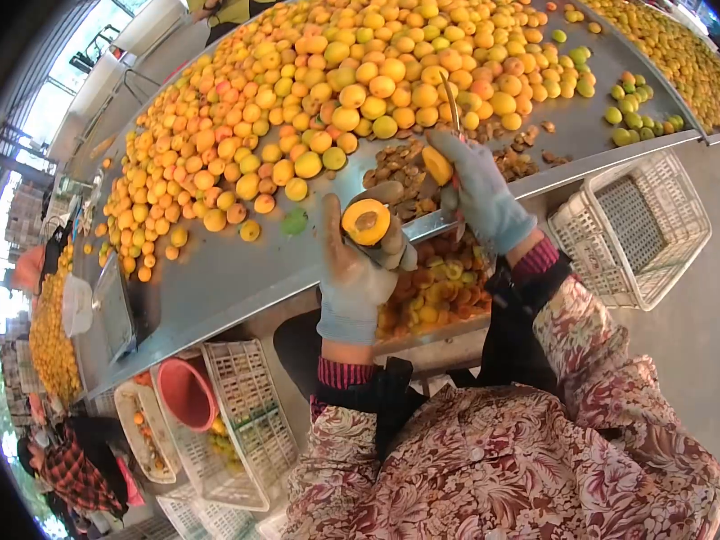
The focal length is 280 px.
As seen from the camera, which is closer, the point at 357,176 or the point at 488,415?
the point at 488,415

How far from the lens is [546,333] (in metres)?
0.230

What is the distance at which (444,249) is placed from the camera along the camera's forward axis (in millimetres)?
701

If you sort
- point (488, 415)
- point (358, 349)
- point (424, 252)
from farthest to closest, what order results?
point (424, 252) → point (358, 349) → point (488, 415)

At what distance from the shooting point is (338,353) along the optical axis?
0.888 ft

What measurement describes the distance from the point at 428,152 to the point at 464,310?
0.434m

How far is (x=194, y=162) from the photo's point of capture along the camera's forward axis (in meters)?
0.488

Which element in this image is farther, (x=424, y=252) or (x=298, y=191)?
(x=424, y=252)

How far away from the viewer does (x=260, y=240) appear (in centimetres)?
49.2

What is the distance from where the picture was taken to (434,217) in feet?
1.176

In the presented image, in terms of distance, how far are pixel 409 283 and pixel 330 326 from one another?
375mm

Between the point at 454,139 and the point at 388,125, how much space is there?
225mm

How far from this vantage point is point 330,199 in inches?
10.35

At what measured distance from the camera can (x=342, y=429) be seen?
0.259m

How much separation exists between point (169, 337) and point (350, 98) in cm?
82.1

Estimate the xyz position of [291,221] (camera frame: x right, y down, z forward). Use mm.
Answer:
(-121, -87, 476)

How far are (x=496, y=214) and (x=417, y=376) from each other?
2.338 feet

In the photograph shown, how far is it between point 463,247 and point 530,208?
0.257 m

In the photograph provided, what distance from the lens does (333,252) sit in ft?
0.843

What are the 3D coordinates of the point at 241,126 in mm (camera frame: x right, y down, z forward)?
(-257, -304, 493)

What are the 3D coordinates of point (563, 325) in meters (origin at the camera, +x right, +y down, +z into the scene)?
(0.193, 0.050, 0.208)

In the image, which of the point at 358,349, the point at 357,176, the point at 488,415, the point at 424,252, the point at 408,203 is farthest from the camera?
the point at 424,252

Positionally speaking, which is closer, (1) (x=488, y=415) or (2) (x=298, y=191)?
(1) (x=488, y=415)
